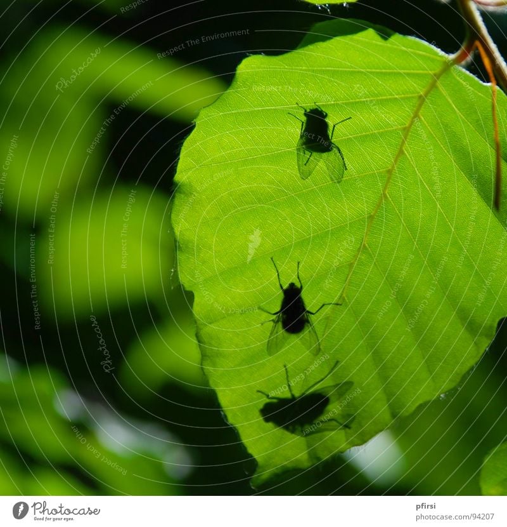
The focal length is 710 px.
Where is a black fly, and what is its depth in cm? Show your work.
Location: (293, 317)
Edge pixels: (277, 352), (298, 261)
Span in the image = sqrt((298 - 277)**2 + (352 - 261)**2) = 93 px
Actual span ~ 1.2 cm
Distance = focal length * actual span / span in the image = 710 * 1.2 / 93 = 9.2 cm
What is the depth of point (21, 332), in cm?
9.6
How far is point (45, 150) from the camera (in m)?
0.095
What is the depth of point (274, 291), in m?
0.091
